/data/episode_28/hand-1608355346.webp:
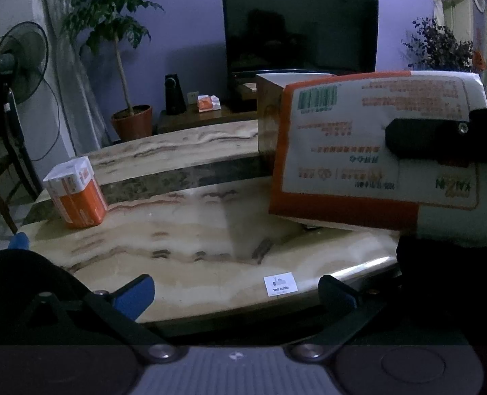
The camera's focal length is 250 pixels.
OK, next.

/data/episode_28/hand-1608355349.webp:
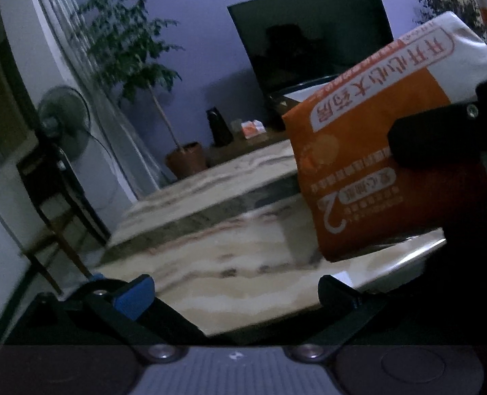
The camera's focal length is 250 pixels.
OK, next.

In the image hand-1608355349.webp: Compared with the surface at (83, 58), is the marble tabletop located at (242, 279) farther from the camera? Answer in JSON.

{"value": false}

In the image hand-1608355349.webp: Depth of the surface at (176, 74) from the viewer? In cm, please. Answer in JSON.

{"value_cm": 130.3}

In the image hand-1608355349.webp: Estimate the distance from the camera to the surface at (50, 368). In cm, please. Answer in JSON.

{"value_cm": 3.7}

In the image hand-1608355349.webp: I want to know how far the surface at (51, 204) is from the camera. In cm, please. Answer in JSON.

{"value_cm": 146.2}

